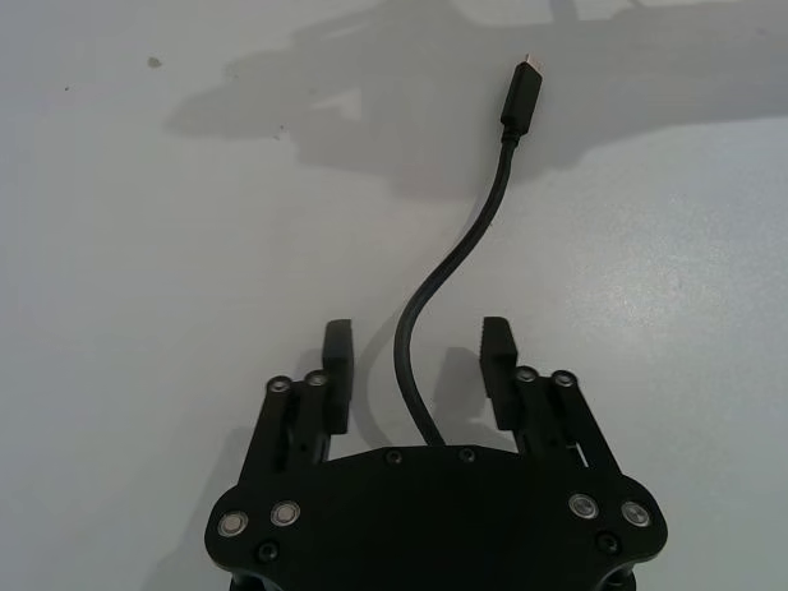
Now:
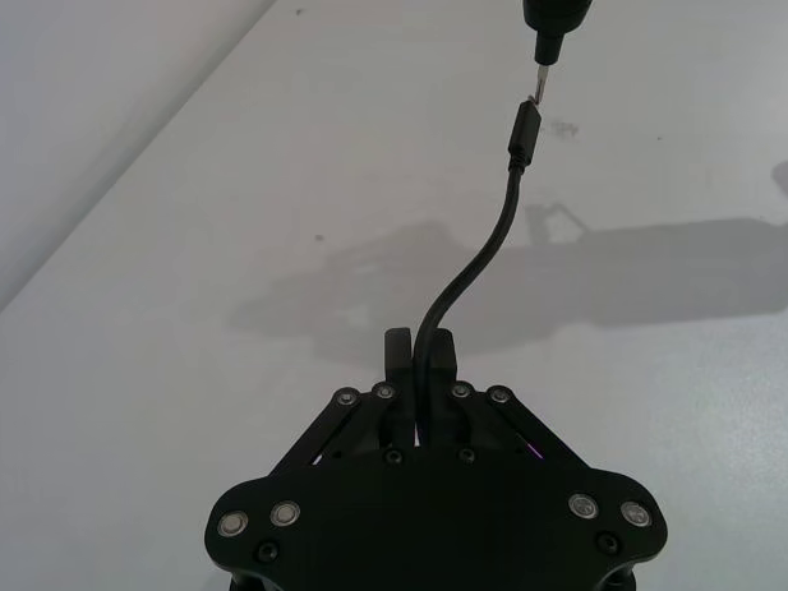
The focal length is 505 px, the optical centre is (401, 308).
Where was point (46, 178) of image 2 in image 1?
out of view
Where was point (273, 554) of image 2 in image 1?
on the gripper
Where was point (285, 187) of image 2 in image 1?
out of view
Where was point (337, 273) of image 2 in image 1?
[189, 101]
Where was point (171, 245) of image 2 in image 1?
out of view
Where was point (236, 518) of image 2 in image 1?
on the gripper
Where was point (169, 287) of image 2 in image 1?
out of view
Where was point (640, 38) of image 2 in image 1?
out of view
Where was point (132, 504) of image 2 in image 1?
out of view
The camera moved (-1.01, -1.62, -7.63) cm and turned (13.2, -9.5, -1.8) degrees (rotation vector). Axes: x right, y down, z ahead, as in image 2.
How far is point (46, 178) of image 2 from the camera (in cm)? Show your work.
In image 1: out of view, so can't triangulate
Depth by eye ≈ 37.5 cm
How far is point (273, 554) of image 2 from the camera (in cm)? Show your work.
In image 1: it moves with the camera, so can't triangulate
Depth by eye ≈ 9.6 cm
